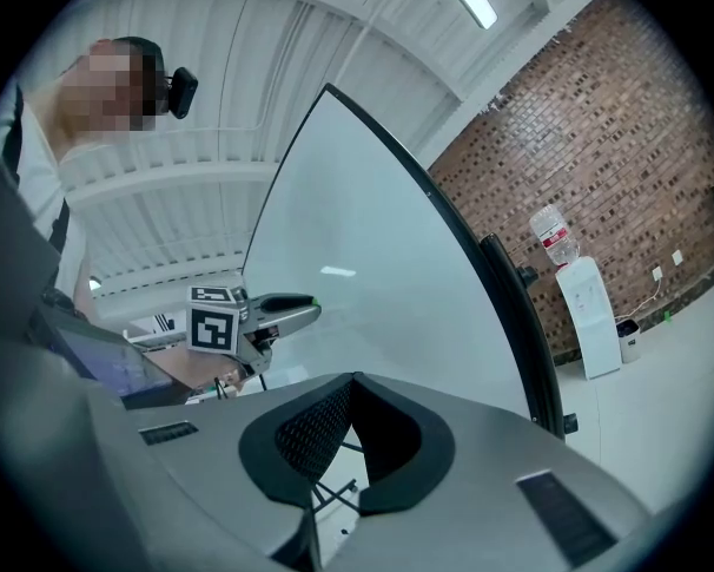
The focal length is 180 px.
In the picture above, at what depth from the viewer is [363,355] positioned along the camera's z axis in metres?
0.37

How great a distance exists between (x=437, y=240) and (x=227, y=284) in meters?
3.77

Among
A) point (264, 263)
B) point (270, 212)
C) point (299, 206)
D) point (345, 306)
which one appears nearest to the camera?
point (345, 306)

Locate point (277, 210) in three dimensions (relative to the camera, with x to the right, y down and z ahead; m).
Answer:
(-0.306, -0.290, 0.619)

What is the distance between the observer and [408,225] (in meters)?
0.28

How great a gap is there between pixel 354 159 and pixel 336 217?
135 millimetres

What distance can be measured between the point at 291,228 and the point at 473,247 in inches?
20.33

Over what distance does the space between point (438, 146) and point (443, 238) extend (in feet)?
8.40

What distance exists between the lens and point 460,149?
164.8 centimetres

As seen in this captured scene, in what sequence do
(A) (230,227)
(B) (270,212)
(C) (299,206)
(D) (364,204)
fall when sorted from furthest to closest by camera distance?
1. (A) (230,227)
2. (B) (270,212)
3. (C) (299,206)
4. (D) (364,204)

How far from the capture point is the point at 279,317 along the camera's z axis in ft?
0.78

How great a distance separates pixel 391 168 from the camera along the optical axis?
0.915ft

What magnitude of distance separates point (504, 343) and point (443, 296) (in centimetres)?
10.7

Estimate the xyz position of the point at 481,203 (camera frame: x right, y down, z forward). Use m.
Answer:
(1.405, -0.921, 1.660)

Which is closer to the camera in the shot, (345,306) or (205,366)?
(205,366)

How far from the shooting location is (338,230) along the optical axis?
390mm

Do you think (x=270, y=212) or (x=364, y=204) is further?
(x=270, y=212)

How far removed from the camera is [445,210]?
0.751 ft

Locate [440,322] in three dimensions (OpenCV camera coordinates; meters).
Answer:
(0.126, 0.056, 0.254)

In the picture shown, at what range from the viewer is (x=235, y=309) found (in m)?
0.18

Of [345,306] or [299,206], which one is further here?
[299,206]

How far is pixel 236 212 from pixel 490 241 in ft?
9.07

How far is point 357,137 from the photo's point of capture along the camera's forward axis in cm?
32.0
